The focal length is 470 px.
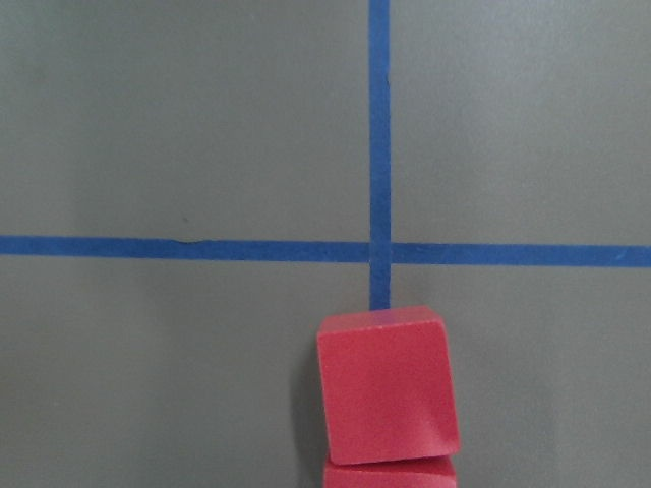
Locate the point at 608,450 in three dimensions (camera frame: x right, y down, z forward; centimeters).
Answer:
(13.0, 9.6, 21.4)

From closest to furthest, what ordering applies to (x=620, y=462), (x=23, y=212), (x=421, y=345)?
(x=421, y=345), (x=620, y=462), (x=23, y=212)

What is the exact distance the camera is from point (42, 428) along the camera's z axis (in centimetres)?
24.2

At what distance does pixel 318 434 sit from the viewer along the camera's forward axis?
0.746 ft

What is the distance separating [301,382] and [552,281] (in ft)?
0.420

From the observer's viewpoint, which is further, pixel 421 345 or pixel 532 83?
pixel 532 83

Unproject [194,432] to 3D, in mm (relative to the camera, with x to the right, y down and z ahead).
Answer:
(-65, 95, 234)

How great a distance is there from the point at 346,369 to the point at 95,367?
0.141 metres

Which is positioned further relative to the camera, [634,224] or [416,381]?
[634,224]

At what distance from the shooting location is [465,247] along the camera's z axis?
0.222 meters

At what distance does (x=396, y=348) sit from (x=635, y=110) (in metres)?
0.158

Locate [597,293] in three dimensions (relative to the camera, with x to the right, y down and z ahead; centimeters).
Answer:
(12.5, 2.4, 21.6)

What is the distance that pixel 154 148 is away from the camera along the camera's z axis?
23.8 cm

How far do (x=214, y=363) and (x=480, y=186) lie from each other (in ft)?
0.510

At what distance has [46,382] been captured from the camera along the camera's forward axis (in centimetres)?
24.2

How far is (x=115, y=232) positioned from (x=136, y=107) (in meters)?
0.065

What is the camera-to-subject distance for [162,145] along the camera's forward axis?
9.35 inches

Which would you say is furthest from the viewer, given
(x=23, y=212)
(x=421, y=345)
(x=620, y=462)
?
(x=23, y=212)

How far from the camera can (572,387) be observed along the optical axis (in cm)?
21.6

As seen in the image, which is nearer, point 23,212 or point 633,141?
point 633,141

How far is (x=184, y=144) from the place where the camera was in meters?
0.236

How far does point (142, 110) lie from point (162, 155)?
0.025 meters

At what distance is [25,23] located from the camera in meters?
0.245
